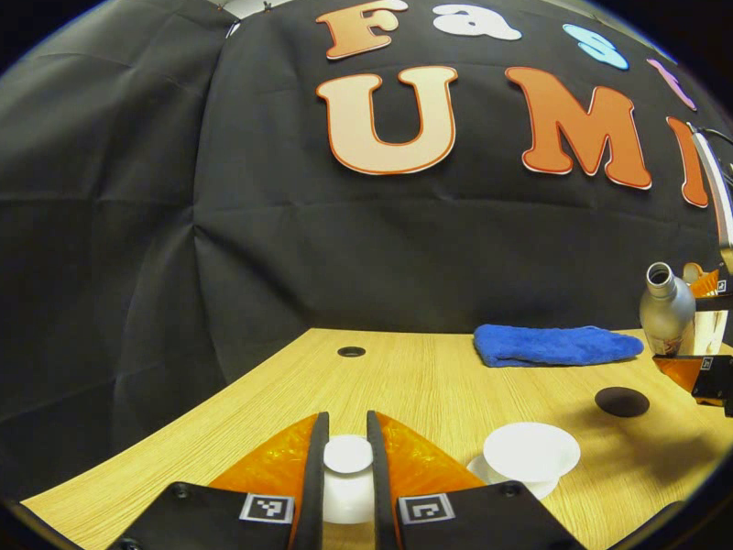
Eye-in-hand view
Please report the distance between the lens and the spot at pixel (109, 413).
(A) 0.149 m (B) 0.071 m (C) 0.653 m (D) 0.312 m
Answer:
D
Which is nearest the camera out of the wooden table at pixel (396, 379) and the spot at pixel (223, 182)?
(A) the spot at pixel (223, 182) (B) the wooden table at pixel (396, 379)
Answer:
B
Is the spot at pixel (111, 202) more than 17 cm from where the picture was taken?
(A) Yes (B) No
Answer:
A
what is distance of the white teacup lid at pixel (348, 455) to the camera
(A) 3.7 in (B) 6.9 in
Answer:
A
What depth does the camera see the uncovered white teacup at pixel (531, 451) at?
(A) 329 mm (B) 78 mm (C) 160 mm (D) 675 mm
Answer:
C
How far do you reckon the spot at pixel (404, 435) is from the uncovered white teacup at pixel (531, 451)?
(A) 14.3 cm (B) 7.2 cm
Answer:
A
